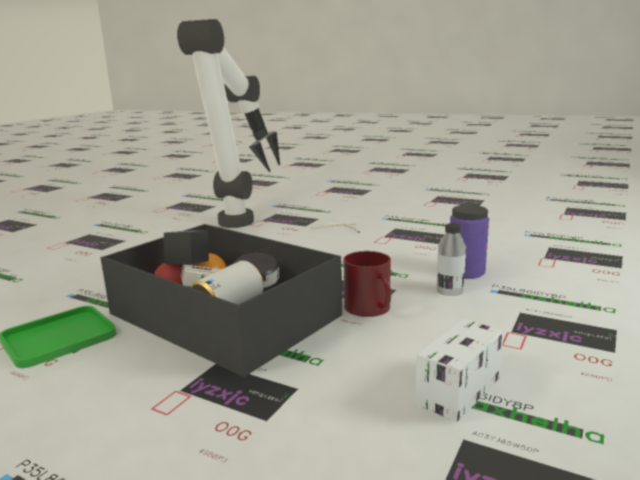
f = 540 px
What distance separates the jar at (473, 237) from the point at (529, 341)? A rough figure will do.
Around 11 inches.
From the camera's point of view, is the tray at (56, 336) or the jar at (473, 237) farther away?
The jar.
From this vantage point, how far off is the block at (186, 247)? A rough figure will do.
Around 40 inches.
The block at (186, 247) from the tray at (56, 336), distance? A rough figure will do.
Around 11 inches.
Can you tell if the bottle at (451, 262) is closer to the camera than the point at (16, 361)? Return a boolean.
False
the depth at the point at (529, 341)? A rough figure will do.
Around 36 inches.
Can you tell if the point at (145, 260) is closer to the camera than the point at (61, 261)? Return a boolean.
True
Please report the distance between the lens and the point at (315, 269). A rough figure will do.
Around 37 inches.
